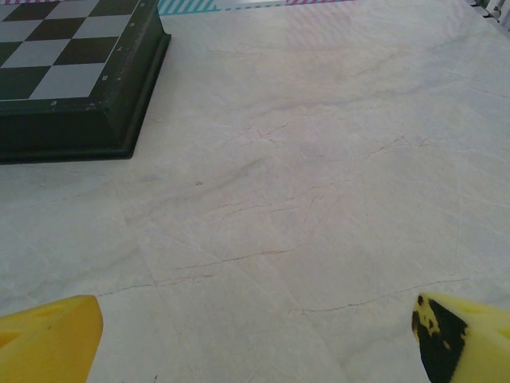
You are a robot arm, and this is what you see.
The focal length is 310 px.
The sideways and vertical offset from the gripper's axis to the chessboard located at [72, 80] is 13 cm left and 5 cm up.
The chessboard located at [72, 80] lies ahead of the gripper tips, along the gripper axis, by 16 cm.
